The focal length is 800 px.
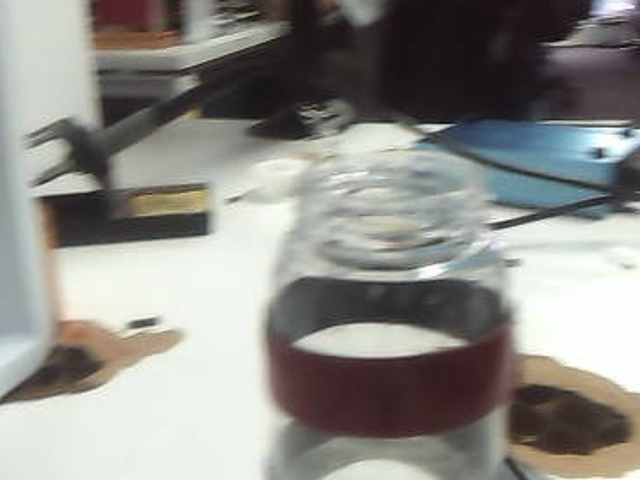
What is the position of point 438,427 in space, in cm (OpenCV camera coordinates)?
(2.8, 4.4, 18.9)

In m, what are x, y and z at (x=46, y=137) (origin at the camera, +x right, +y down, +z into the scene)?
(-0.185, -0.070, 0.537)

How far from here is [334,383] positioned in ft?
0.613

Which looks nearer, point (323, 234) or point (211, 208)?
point (323, 234)

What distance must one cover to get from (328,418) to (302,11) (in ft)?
2.241

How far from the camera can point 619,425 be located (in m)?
0.335

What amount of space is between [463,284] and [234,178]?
502 mm

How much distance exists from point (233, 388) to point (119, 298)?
12.9 centimetres

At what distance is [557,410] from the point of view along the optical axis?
345 millimetres

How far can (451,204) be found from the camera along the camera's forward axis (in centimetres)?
19.3

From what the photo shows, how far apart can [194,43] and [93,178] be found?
3.996 ft

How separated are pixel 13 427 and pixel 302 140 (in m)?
0.462

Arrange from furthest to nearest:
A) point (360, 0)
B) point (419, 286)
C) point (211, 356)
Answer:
point (360, 0) → point (211, 356) → point (419, 286)

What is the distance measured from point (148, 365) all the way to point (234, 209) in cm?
21.9

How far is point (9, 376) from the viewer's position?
0.363m

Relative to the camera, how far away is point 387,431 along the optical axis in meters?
0.189

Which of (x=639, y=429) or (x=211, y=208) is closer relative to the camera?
(x=639, y=429)

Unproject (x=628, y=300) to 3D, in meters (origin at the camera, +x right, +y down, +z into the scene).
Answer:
(0.160, 0.032, 0.439)

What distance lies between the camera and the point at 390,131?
0.767 metres

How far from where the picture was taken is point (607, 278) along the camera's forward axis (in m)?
0.465

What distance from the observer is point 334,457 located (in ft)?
0.645

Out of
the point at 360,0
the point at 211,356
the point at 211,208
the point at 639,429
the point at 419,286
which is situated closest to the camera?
the point at 419,286
